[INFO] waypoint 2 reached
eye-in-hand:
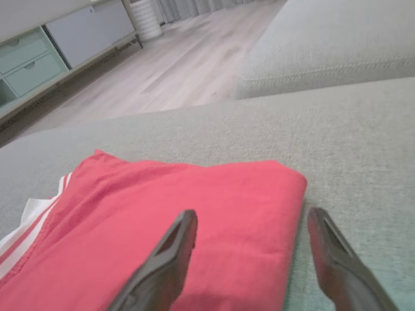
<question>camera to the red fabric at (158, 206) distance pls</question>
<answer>The distance from the camera to the red fabric at (158, 206) is 17cm.</answer>
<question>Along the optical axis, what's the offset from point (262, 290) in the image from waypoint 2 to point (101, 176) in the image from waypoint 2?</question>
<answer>Point (101, 176) in the image from waypoint 2 is more remote from the camera than point (262, 290) in the image from waypoint 2 by 12cm.</answer>
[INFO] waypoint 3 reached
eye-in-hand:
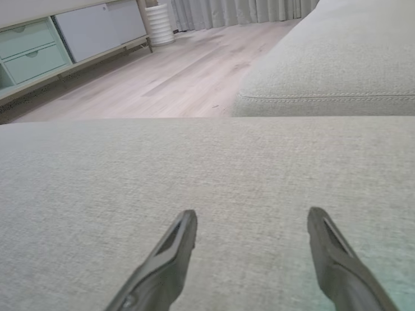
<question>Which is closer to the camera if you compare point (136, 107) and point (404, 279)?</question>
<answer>Out of point (136, 107) and point (404, 279), closest to the camera is point (404, 279).</answer>
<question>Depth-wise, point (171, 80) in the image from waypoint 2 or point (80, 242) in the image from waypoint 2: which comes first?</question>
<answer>Of the two, point (171, 80) in the image from waypoint 2 and point (80, 242) in the image from waypoint 2, the one nearest the camera is point (80, 242) in the image from waypoint 2.</answer>
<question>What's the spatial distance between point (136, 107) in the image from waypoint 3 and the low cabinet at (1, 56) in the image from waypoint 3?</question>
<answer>The estimated distance from the low cabinet at (1, 56) in the image from waypoint 3 to point (136, 107) in the image from waypoint 3 is 92cm.</answer>
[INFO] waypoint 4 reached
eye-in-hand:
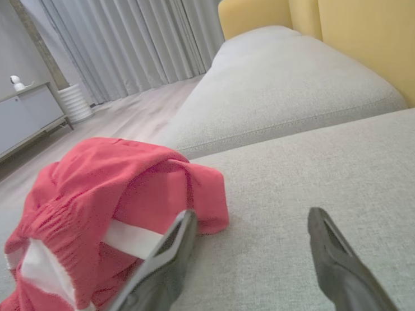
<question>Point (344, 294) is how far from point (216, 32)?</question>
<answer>Straight-line distance, point (216, 32) to point (344, 294): 368cm.</answer>
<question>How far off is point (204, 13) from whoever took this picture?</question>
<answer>Point (204, 13) has a depth from the camera of 339cm.</answer>
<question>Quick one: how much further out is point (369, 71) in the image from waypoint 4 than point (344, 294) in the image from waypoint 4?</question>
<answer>The depth offset of point (369, 71) in the image from waypoint 4 relative to point (344, 294) in the image from waypoint 4 is 55cm.</answer>
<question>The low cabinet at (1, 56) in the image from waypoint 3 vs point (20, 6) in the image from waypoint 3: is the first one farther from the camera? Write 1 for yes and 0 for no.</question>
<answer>0</answer>
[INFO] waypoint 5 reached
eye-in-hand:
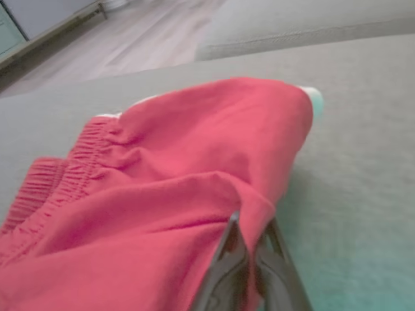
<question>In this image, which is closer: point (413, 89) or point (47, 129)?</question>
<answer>Comparing point (413, 89) with point (47, 129), the nearer to the camera is point (413, 89).</answer>
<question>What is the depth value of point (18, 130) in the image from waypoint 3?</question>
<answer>Seen from the camera, point (18, 130) in the image from waypoint 3 lies at a depth of 40cm.</answer>
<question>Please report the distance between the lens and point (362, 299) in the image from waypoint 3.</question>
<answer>From the lens, point (362, 299) in the image from waypoint 3 is about 6cm away.</answer>
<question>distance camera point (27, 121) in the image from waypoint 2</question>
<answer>The estimated depth of point (27, 121) in the image from waypoint 2 from the camera is 219cm.</answer>
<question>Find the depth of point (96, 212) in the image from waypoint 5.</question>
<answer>The range from the camera to point (96, 212) in the image from waypoint 5 is 12cm.</answer>
